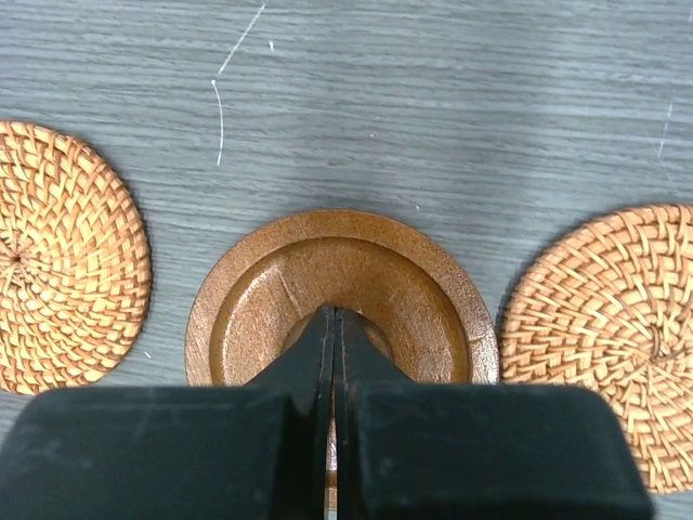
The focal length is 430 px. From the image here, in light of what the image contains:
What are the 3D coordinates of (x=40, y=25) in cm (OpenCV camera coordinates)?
(-10.8, -8.6, 15.2)

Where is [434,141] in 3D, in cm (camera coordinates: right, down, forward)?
(3.1, -4.1, 14.2)

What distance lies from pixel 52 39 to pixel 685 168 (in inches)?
8.68

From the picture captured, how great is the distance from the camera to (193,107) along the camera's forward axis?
15.0 cm

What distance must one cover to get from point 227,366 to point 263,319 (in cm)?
2.3

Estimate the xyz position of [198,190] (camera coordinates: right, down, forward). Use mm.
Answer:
(-51, -27, 154)

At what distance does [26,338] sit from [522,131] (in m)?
0.20

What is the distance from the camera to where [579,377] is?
0.14 meters

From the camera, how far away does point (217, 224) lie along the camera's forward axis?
6.10 inches

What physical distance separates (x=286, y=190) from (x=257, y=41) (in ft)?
0.17

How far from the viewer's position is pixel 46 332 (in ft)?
0.54

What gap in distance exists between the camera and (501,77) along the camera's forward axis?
0.448 ft

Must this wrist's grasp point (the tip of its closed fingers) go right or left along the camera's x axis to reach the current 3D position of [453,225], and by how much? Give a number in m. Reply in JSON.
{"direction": "right", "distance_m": 0.041}

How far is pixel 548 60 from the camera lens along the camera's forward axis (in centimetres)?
13.4

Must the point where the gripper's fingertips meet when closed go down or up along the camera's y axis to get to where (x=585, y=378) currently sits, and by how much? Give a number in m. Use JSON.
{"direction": "down", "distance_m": 0.020}

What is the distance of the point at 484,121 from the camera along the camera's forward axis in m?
0.14

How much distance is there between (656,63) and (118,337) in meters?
0.20

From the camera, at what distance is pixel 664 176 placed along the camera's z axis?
135mm

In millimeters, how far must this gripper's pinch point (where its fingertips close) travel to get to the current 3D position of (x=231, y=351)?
40

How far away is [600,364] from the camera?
14.0cm

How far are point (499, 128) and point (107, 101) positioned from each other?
0.14 m

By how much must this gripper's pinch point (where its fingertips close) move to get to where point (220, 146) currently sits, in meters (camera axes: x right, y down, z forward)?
(-0.041, -0.060, 0.001)
